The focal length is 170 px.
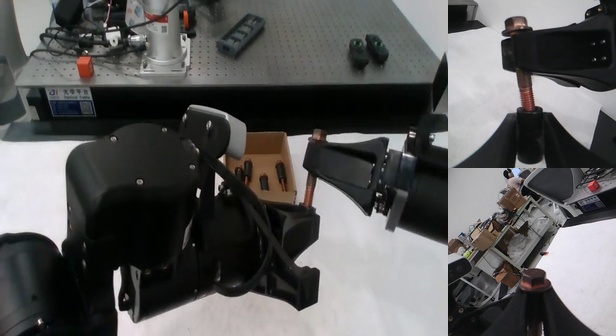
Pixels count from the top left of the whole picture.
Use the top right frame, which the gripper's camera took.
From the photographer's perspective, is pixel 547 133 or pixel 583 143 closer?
pixel 547 133

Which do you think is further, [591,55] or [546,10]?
[546,10]

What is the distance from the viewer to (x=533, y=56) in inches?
4.11

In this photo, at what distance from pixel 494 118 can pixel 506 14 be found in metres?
0.445

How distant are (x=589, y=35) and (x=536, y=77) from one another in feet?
1.732

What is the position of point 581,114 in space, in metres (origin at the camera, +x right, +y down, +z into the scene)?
(0.167, 0.102, 0.599)

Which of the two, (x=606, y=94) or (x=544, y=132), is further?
(x=606, y=94)

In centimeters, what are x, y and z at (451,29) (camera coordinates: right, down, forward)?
(-29.7, -20.3, 64.2)

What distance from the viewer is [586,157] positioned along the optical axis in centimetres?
6.9

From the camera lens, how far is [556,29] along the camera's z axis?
10.7 cm

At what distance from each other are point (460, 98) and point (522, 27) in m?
0.378

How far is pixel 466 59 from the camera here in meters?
0.553

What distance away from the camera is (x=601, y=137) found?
0.559 metres

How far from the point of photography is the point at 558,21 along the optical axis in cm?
59.8

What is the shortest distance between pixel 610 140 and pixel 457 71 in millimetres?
512

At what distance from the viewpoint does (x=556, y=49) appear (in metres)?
0.109

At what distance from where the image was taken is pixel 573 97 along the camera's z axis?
0.654 m
